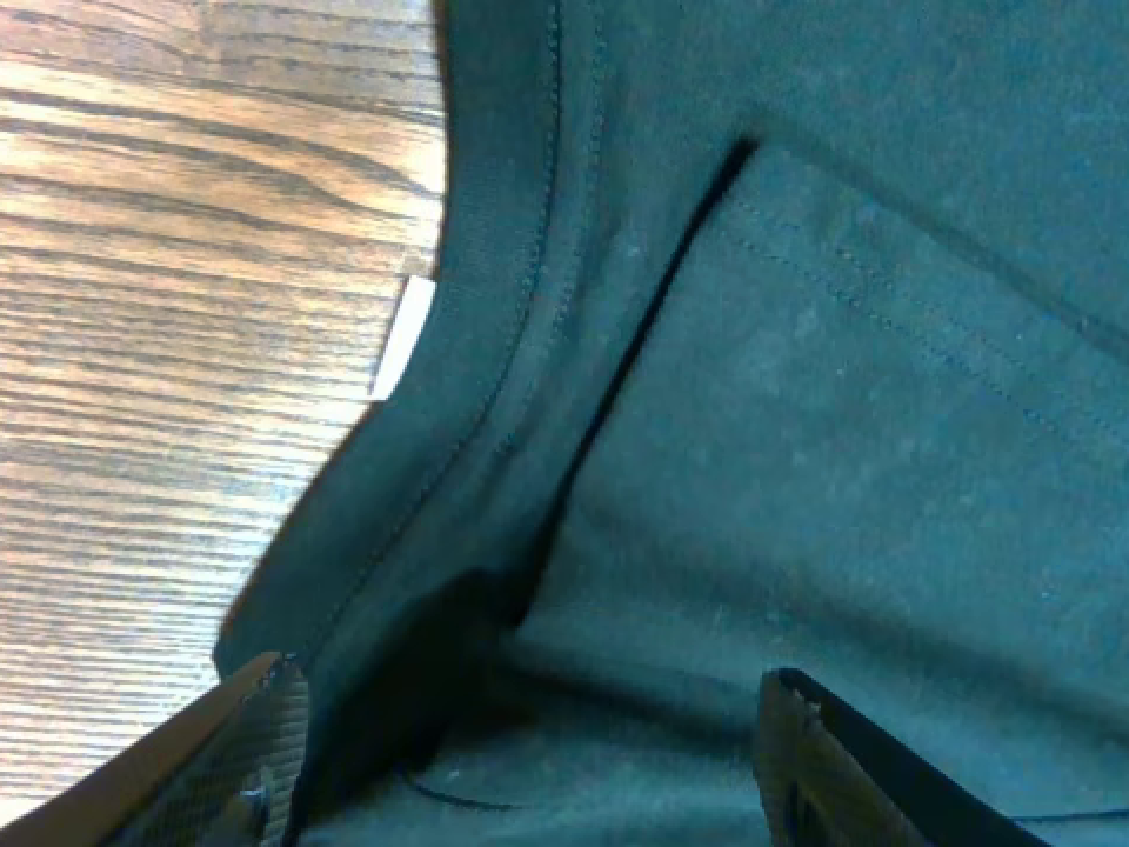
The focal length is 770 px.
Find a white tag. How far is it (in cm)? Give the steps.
Location: (417, 302)
Opposite edges: (383, 399), (423, 278)
Size in the image = √((423 - 383)² + (399 - 278)²) = 127 px
Real size ≈ 2.6 cm
Depth = focal length · real size / size in the image = 770 · 2.6 / 127 = 15.8 cm
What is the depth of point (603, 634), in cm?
17.7
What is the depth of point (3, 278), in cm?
14.3
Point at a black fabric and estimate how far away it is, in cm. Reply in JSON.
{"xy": [833, 412], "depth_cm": 16.7}
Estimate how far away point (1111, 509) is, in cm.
18.1
